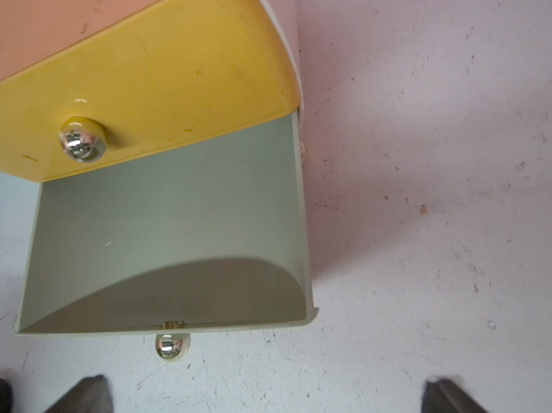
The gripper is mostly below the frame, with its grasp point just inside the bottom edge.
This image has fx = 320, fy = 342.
You're looking through the wrist camera. How would you move to aim straight at the yellow drawer @ (186, 74)? (in cm) Count right and down as positive. -> -4.0, -7.5
how far till the fingertips are even with the yellow drawer @ (186, 74)
(in cm) -> 9.4
